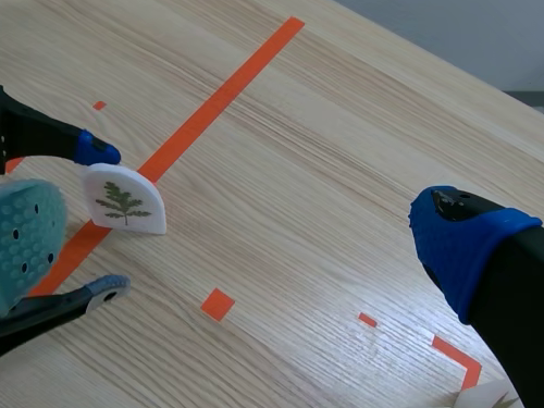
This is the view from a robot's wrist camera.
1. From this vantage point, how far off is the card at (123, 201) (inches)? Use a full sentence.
In this image, the depth of the card at (123, 201) is roughly 11.8 inches.
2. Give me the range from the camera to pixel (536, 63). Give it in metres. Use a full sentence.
The distance from the camera to pixel (536, 63) is 1.285 metres.
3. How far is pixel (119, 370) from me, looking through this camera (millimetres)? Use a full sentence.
In this image, the depth of pixel (119, 370) is roughly 299 millimetres.
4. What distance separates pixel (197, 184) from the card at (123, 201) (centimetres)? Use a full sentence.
In the real scene, pixel (197, 184) and the card at (123, 201) are separated by 8.5 centimetres, point to point.
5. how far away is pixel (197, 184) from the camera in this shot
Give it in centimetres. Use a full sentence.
Measured from the camera, pixel (197, 184) is 37.3 centimetres away.
